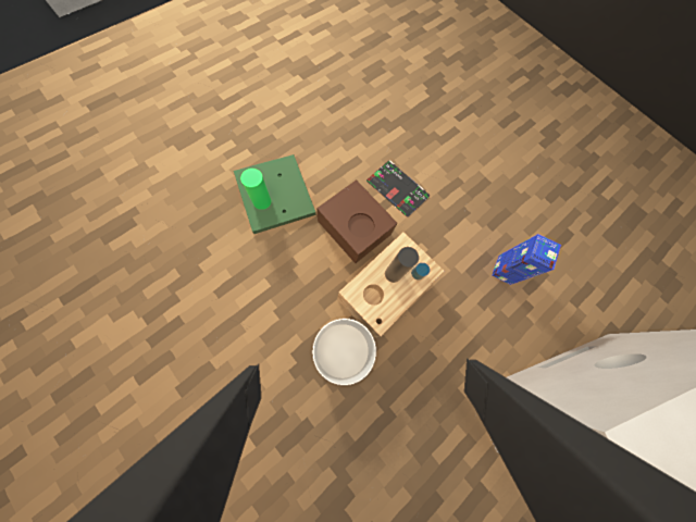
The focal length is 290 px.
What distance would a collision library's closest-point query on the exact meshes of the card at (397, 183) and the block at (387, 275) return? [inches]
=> 2.0 inches
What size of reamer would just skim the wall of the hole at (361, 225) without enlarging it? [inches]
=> 1.4 inches
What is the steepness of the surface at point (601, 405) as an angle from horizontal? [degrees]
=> 90°
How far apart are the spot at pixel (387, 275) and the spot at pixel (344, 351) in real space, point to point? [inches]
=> 4.4 inches
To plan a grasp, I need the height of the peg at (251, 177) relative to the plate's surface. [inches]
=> 2.3 inches
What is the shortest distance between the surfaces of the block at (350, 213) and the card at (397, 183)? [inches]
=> 1.2 inches
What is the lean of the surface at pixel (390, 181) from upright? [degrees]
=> 90°
